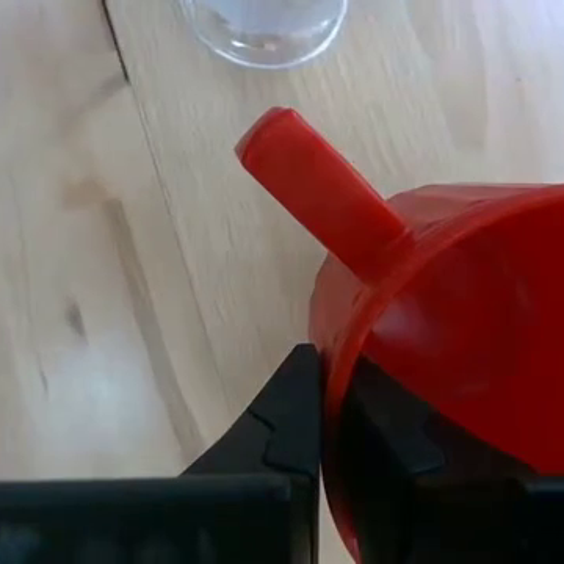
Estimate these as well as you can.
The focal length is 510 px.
The handle at (321, 185) is roughly 1.4 centimeters across.
The object referred to as the handle at (321, 185) is roughly 3.3 centimeters long.
